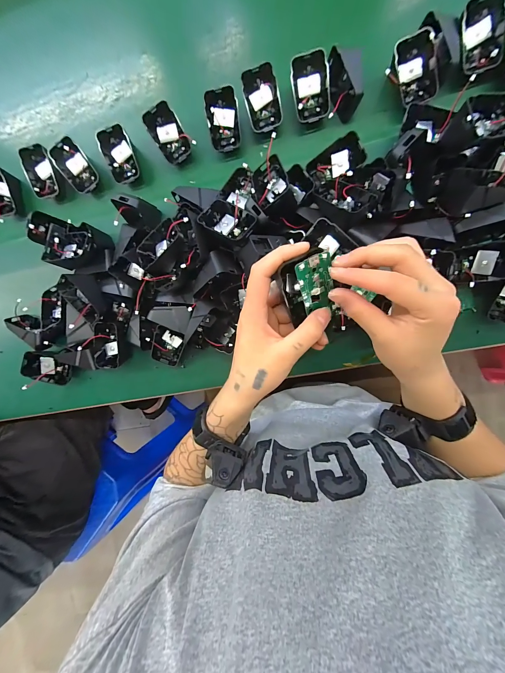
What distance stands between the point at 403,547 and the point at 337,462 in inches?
3.25

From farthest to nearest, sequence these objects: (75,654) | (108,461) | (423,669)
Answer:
(108,461), (75,654), (423,669)

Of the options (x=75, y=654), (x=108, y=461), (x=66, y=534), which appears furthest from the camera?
(x=108, y=461)

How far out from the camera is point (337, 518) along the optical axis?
19.9 centimetres

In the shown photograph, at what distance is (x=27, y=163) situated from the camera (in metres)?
0.398

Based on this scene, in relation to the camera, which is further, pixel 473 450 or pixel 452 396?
pixel 473 450

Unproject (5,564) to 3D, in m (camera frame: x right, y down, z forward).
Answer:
(-0.425, 0.393, 0.449)

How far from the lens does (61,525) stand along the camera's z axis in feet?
1.699

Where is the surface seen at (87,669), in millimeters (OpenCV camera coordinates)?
(-104, 209, 164)

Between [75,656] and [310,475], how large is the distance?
202 millimetres

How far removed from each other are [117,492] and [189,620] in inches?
24.58

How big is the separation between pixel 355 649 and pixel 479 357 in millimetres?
1162

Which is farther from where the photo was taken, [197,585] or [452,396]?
[452,396]

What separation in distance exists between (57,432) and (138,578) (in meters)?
0.425

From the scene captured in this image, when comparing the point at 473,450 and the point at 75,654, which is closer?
the point at 75,654

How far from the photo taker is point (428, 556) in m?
0.164

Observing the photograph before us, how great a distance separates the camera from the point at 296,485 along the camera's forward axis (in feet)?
0.763

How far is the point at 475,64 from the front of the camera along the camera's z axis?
0.320 m

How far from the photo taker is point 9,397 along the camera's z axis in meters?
0.461

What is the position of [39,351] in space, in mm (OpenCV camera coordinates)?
(-341, 24, 417)

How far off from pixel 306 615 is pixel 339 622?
0.018m

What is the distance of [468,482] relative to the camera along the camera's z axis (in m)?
0.221

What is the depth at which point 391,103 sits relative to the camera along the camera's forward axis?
345mm
